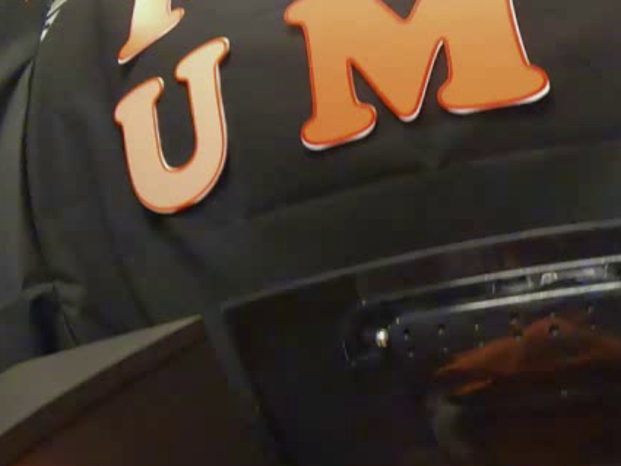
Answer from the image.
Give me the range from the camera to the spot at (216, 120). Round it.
84 cm
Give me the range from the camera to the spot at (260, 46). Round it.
79 cm
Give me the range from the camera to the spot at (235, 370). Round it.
35 cm
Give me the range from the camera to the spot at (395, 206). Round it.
71 cm
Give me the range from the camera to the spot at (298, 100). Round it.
76 cm
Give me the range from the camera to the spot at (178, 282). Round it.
95 cm
